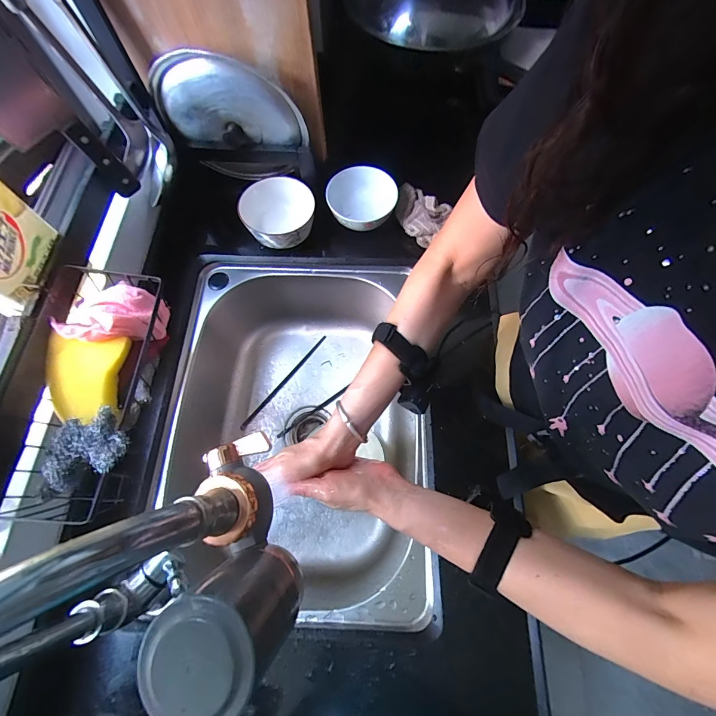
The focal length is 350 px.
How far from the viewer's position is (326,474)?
368mm

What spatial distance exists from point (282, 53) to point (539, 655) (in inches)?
33.28

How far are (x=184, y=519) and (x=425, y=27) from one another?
84.6cm

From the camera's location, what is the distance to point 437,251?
1.174 ft

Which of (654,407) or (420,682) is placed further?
(420,682)

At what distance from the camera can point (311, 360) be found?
30.71 inches

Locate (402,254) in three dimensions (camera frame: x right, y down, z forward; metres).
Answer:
(0.083, -0.191, 0.643)

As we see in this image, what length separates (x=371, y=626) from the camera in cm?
45.4

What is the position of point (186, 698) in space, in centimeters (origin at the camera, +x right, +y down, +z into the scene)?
(-8.2, 16.3, 16.6)

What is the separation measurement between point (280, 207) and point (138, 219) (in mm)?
245

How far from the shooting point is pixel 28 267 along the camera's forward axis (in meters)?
0.36

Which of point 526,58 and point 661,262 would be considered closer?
point 661,262

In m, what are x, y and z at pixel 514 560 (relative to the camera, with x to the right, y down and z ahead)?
(0.126, 0.163, 0.280)

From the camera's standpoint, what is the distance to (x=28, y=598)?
14.3cm

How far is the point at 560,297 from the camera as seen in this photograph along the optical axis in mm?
237

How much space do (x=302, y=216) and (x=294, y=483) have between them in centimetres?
54.5

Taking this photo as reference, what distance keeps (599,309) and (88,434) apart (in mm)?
419

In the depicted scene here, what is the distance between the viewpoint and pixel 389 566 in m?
0.52

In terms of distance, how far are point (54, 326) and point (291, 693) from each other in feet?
1.65

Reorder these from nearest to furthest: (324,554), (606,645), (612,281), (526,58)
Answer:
(612,281) < (606,645) < (324,554) < (526,58)

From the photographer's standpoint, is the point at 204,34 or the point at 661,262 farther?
the point at 204,34

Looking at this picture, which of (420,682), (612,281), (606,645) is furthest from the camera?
(420,682)

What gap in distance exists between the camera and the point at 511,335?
1.532 ft
